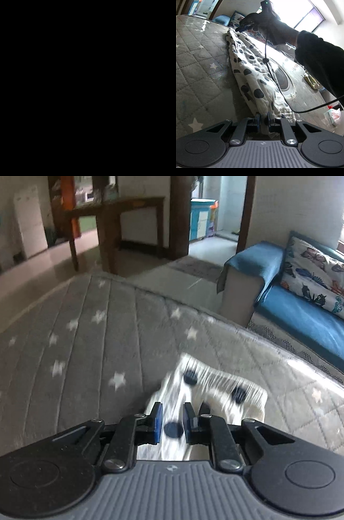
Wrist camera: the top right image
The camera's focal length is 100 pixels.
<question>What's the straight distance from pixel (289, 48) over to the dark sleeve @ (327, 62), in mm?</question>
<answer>2050 millimeters</answer>
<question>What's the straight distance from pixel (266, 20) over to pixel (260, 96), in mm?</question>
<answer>253 millimeters</answer>
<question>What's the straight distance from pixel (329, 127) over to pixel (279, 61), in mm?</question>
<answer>485 millimeters</answer>
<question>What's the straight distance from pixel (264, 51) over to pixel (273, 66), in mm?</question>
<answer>140 millimeters</answer>
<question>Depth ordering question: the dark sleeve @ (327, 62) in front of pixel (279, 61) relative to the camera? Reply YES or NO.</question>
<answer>YES</answer>
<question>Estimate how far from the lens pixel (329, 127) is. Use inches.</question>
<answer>15.2 inches</answer>
